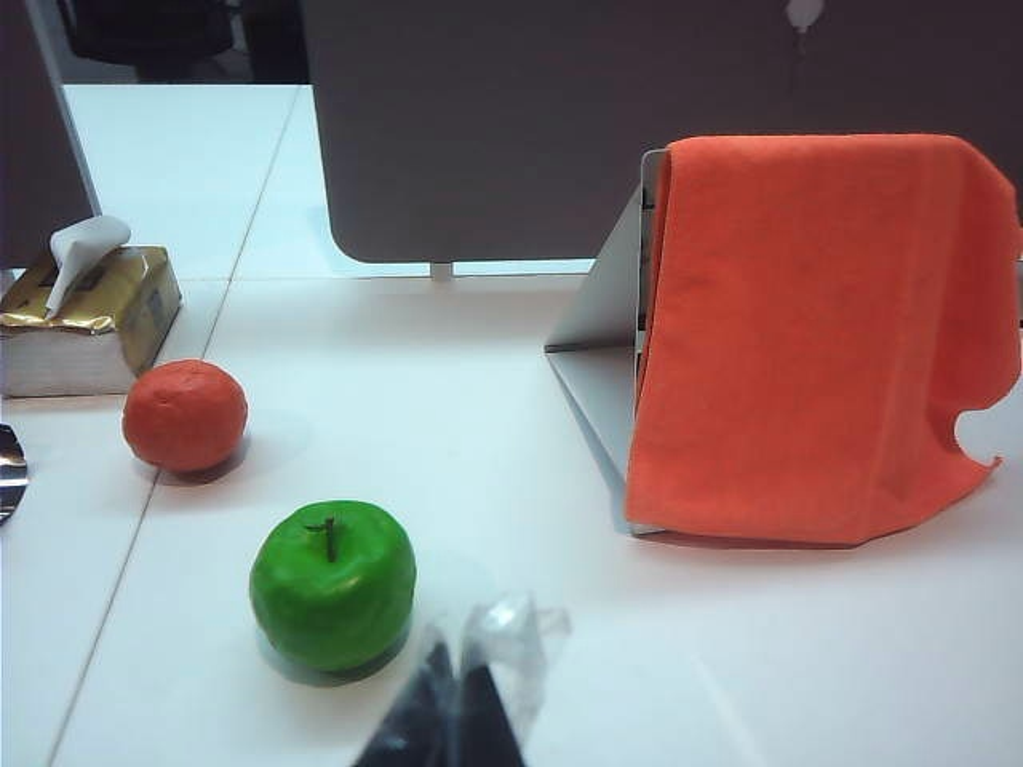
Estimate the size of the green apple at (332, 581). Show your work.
Actual span ≈ 8.2 cm
Opposite edges: (332, 500), (332, 671)
Apparent span = 671 − 500 = 171 px
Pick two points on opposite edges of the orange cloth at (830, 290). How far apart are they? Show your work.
Actual span ≈ 24.0 cm
Opposite edges: (816, 543), (840, 136)
Apparent span = √((840 − 816)² + (543 − 136)²) = 408 px
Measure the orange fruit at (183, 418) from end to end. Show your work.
Actual span ≈ 7.2 cm
Opposite edges: (167, 469), (203, 361)
Apparent span = √((203 − 167)² + (469 − 361)²) = 114 px
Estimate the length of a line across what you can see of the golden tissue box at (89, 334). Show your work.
Actual span ≈ 9.5 cm
Opposite edges: (87, 273), (92, 393)
Apparent span = √((92 − 87)² + (393 − 273)²) = 120 px
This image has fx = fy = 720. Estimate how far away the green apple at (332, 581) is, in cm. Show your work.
Depth = focal length × actual span ÷ apparent span = 720 × 8.2 ÷ 171 = 34.5 cm
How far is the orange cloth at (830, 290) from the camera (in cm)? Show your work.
Depth = focal length × actual span ÷ apparent span = 720 × 24.0 ÷ 408 = 42.4 cm
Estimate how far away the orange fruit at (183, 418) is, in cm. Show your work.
Depth = focal length × actual span ÷ apparent span = 720 × 7.2 ÷ 114 = 45.5 cm
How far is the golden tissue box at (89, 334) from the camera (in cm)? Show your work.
Depth = focal length × actual span ÷ apparent span = 720 × 9.5 ÷ 120 = 57.0 cm
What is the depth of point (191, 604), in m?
0.405
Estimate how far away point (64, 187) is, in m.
0.614
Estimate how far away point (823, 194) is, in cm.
40.1
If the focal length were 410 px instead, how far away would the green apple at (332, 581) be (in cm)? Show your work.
Depth = focal length × actual span ÷ apparent span = 410 × 8.2 ÷ 171 = 19.7 cm
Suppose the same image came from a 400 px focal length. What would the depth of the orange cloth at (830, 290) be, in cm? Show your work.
Depth = focal length × actual span ÷ apparent span = 400 × 24.0 ÷ 408 = 23.5 cm
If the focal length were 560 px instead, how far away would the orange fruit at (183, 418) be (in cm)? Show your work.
Depth = focal length × actual span ÷ apparent span = 560 × 7.2 ÷ 114 = 35.4 cm
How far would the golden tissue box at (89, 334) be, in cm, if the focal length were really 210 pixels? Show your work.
Depth = focal length × actual span ÷ apparent span = 210 × 9.5 ÷ 120 = 16.6 cm
